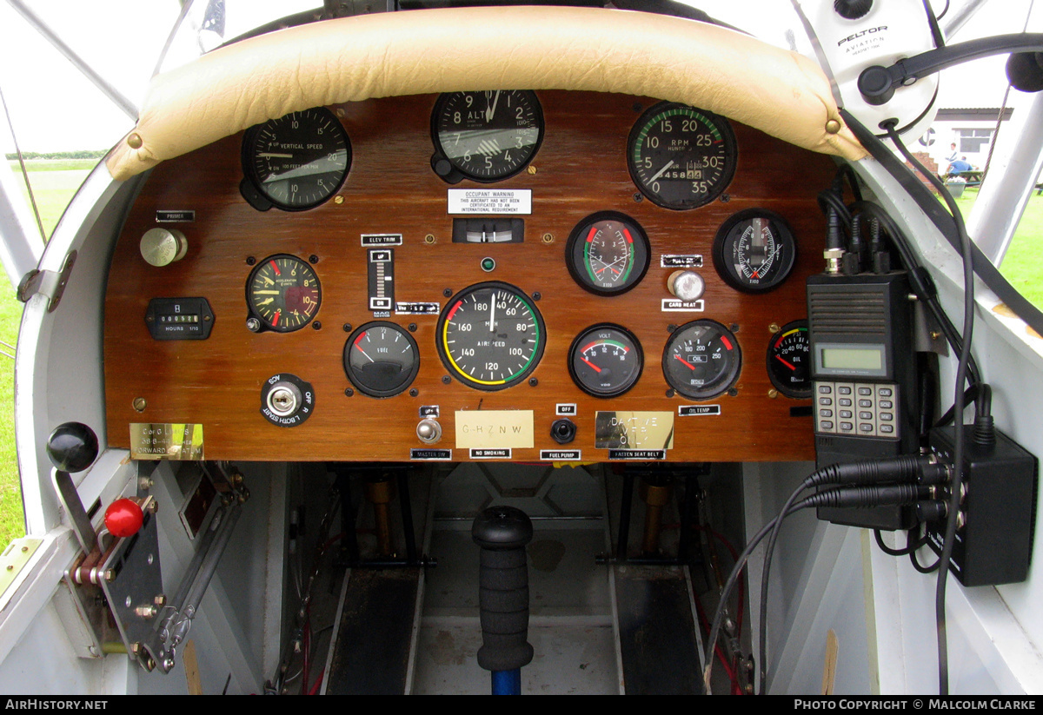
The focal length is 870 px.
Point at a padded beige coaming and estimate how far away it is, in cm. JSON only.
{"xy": [481, 64], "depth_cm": 54.1}
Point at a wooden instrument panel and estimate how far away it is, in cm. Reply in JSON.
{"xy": [438, 274], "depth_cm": 69.7}
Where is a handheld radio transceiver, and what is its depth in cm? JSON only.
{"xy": [864, 380], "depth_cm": 57.0}
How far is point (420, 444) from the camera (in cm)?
70.8
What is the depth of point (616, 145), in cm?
68.3
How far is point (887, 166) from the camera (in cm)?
53.6
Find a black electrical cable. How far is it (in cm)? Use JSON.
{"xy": [958, 410], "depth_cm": 49.2}
